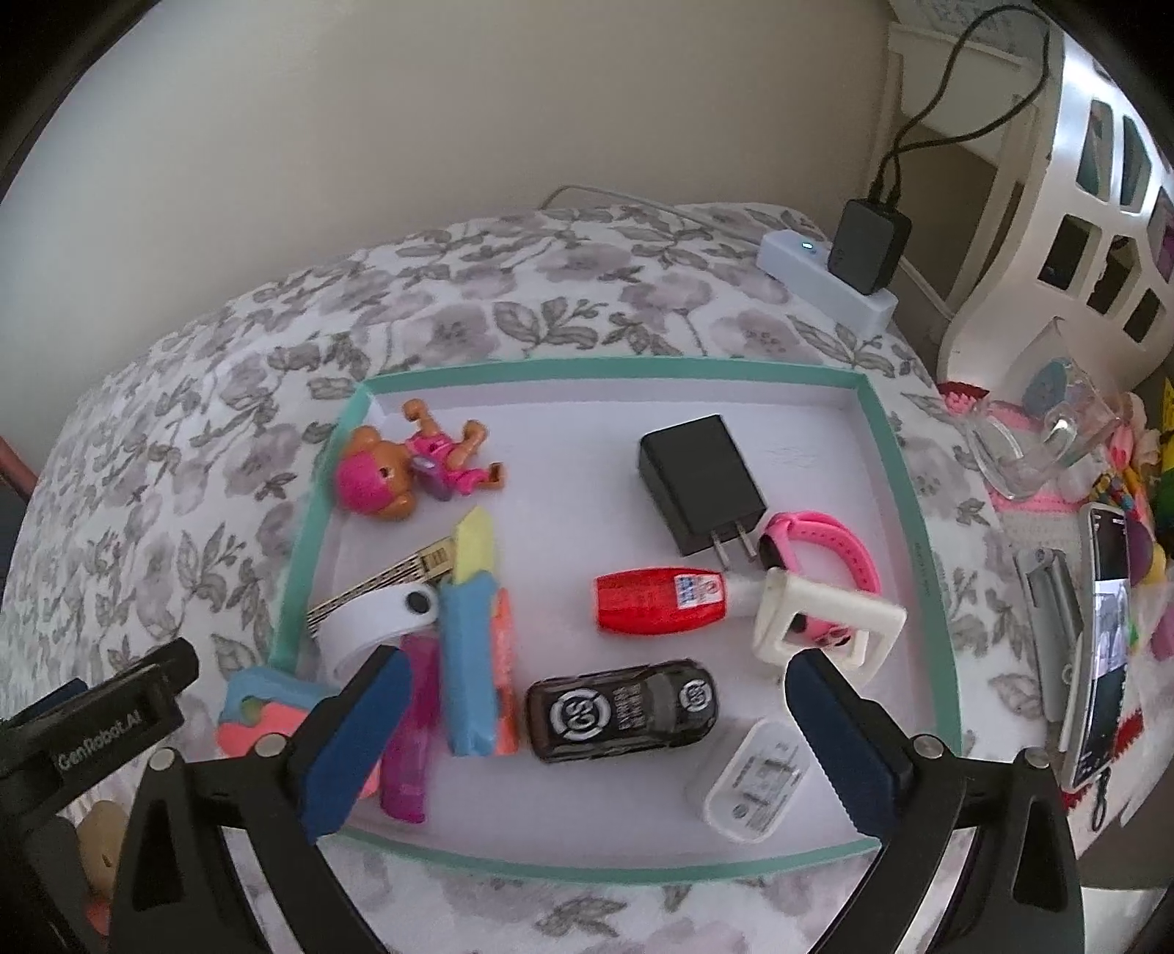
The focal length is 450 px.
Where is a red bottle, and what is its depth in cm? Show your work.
Location: (653, 599)
Opposite edges: (678, 567), (678, 632)
Apparent span = 632 − 567 = 65 px
Physical span ≈ 2.6 cm
Depth = focal length × physical span ÷ apparent span = 450 × 2.6 ÷ 65 = 18.0 cm
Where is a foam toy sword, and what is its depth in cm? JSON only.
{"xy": [469, 646], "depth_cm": 14.7}
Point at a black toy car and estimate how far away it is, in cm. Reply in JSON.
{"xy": [622, 709], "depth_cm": 14.4}
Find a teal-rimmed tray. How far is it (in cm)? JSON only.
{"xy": [910, 506], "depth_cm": 18.0}
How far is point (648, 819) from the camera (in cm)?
14.9
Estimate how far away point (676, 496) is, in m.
0.184
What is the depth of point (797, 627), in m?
0.172
